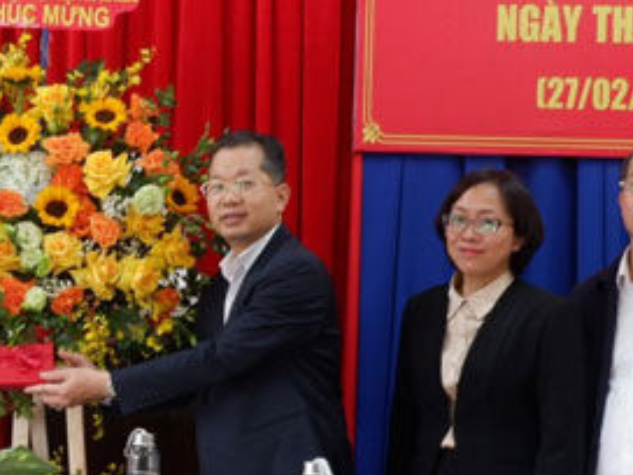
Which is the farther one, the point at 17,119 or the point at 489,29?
the point at 489,29

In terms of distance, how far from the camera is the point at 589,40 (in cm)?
370

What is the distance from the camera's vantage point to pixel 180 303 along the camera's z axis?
312cm

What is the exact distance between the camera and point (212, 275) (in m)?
3.36

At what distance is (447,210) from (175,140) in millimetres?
891

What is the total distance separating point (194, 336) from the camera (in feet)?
10.3

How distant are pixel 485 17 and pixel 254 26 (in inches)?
23.8

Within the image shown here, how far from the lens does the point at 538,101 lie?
3692 millimetres

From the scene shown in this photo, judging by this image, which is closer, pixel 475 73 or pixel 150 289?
pixel 150 289

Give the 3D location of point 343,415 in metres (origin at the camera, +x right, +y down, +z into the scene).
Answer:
(0.06, 0.38, 3.09)

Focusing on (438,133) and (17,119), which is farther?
(438,133)

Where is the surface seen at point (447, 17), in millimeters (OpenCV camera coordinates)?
(332, -559, 3697)

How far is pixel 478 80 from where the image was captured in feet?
12.1

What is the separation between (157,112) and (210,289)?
421 mm

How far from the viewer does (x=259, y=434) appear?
9.72 ft

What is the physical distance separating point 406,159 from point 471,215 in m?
0.68

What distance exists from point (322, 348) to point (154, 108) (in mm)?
655

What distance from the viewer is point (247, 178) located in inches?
119

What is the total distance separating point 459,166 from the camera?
12.3 ft

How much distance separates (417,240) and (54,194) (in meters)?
1.11

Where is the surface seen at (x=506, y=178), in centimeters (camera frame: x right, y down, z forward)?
(41, -13, 313)
